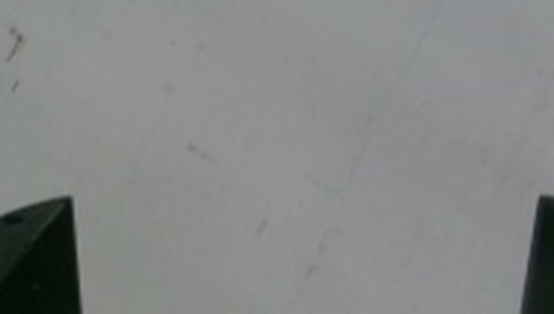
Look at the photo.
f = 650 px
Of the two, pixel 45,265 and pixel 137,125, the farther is pixel 137,125.
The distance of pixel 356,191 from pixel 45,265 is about 190 mm.
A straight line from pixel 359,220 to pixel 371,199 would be 10 mm long.
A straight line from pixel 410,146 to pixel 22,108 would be 168 mm long.
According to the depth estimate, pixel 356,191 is 265 mm from the camera.
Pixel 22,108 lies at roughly 280 mm from the camera.
